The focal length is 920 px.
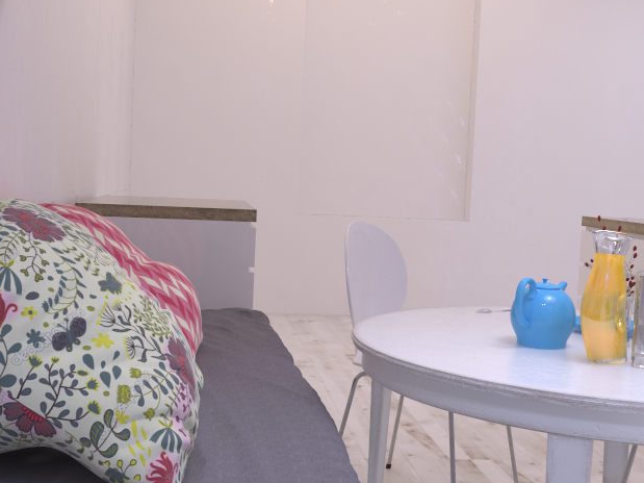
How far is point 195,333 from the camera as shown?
85.9 inches

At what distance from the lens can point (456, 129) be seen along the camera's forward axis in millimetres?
6652

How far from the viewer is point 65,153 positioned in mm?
3292

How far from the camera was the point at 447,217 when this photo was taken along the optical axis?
6694 mm

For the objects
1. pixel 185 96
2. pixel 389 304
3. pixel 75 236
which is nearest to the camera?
pixel 75 236

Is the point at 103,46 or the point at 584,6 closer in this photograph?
the point at 103,46

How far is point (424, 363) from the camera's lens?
5.81 feet

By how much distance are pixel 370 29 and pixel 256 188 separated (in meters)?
1.40

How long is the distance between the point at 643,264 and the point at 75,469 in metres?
2.79

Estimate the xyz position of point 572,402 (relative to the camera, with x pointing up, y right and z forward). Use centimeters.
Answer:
(-27, 42, 157)

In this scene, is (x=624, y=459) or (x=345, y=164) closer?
(x=624, y=459)

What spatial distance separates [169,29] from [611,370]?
196 inches

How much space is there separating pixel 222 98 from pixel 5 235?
4.97 m

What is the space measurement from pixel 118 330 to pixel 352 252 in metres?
1.42

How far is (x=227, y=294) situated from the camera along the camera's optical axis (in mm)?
3383

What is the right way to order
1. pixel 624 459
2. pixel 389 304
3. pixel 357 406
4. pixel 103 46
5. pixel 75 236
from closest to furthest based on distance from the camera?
pixel 75 236, pixel 624 459, pixel 389 304, pixel 357 406, pixel 103 46

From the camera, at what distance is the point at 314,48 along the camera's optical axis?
6.48 meters

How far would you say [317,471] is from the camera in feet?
5.15

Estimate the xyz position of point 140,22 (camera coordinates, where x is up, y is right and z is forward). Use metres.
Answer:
(1.48, -1.22, 6.18)

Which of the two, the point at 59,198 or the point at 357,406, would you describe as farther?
the point at 357,406

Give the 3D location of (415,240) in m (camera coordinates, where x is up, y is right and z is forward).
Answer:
(0.00, 0.66, 6.53)

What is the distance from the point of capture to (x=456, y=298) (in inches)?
260

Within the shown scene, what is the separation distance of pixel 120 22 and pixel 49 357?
4103 millimetres
